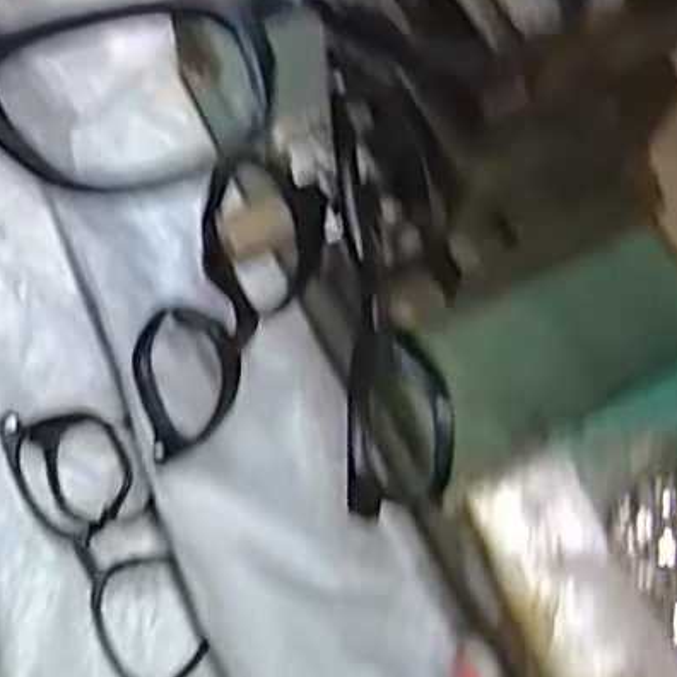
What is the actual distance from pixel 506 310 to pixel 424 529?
0.256 ft

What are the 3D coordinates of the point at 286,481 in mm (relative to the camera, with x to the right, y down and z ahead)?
(-19, 50, 352)

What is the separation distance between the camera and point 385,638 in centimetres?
34.1

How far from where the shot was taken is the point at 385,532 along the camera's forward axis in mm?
339

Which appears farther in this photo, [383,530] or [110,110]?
[110,110]

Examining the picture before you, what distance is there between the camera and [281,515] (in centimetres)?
35.5

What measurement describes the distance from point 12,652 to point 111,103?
230mm

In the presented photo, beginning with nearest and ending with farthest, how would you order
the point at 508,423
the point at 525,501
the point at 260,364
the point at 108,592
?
the point at 525,501 < the point at 508,423 < the point at 260,364 < the point at 108,592

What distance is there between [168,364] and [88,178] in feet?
0.286

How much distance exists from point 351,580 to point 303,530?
0.023m

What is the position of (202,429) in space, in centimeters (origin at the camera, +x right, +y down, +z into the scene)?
(-5.0, 3.3, 36.0)

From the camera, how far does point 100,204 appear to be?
37.9cm

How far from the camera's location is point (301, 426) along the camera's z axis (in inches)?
13.87

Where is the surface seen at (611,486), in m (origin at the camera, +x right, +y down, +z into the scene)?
(0.077, 0.041, 0.283)

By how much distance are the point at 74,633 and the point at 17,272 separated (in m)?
0.158

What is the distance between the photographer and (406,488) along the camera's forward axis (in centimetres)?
33.4

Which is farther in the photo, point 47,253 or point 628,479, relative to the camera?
point 47,253

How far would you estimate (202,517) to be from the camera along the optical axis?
1.198 ft

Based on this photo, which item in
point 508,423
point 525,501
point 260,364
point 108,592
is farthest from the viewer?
point 108,592

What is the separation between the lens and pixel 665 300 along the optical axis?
0.321 meters

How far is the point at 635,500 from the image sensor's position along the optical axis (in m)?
0.282

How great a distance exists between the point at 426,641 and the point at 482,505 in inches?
3.34

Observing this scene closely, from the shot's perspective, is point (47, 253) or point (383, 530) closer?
point (383, 530)
